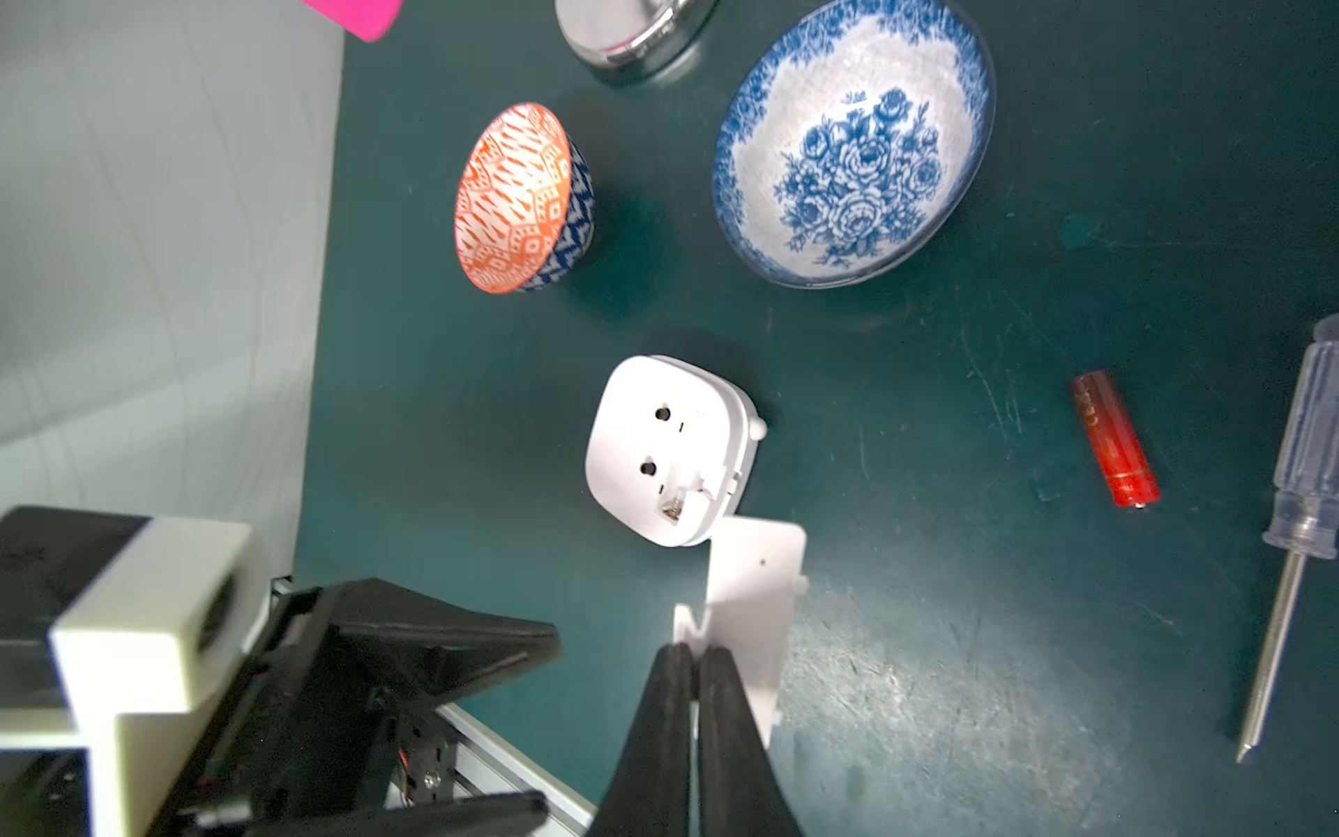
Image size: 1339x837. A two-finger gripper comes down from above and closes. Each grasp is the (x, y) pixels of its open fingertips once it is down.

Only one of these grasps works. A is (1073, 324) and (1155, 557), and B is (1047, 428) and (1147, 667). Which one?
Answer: A

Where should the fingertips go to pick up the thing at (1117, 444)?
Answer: [[1056, 447], [1170, 423]]

